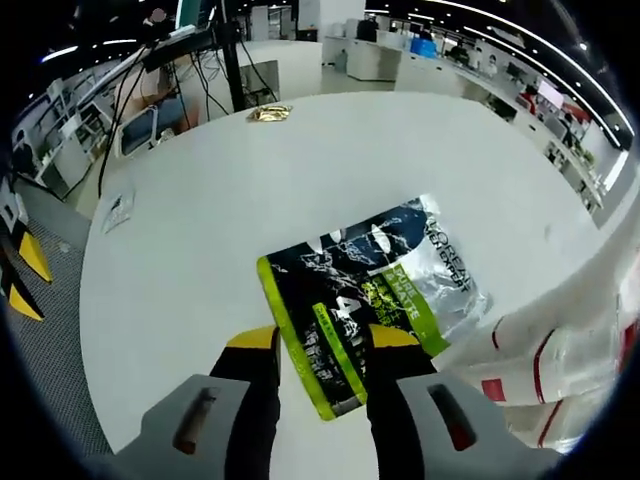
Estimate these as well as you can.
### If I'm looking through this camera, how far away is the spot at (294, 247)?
0.156 metres

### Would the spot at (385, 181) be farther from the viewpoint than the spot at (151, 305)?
yes

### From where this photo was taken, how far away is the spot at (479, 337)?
0.116 metres

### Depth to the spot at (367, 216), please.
0.177 metres

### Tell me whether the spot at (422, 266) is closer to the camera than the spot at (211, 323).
no

